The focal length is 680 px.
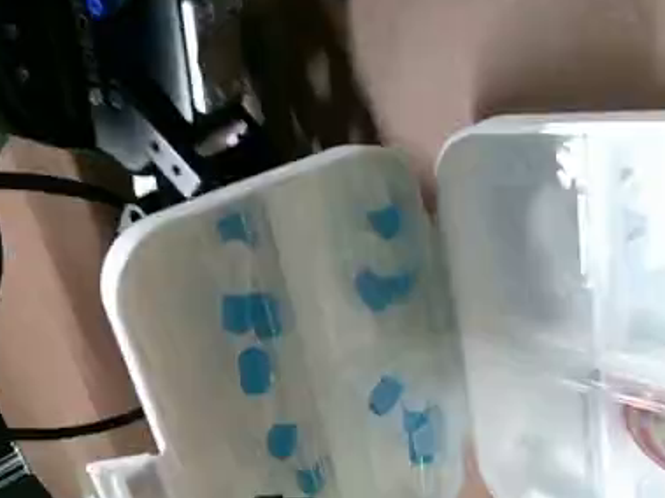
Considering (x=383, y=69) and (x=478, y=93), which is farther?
(x=383, y=69)

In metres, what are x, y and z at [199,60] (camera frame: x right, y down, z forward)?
(-0.034, -0.048, 0.175)

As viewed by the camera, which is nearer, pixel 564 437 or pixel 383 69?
pixel 564 437

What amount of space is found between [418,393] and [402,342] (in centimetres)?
1.6

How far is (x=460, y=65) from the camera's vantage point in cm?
16.8

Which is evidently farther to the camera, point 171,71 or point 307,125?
point 307,125

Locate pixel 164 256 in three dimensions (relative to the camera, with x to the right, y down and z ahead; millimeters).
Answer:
(-37, 2, 148)

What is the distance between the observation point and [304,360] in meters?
0.167

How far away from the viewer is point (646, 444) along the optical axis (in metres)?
0.151

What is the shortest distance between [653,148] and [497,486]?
110 millimetres

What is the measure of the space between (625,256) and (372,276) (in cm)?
6.2

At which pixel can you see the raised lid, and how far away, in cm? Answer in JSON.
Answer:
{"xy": [292, 342], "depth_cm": 16.5}

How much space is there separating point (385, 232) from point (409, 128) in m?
0.032

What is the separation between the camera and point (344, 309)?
0.563 feet

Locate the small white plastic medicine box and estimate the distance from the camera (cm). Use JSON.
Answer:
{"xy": [634, 356], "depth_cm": 14.6}

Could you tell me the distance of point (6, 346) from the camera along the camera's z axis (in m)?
0.848

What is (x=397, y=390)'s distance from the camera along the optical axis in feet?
0.596

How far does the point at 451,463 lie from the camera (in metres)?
0.194

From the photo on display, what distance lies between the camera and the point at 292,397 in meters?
0.166
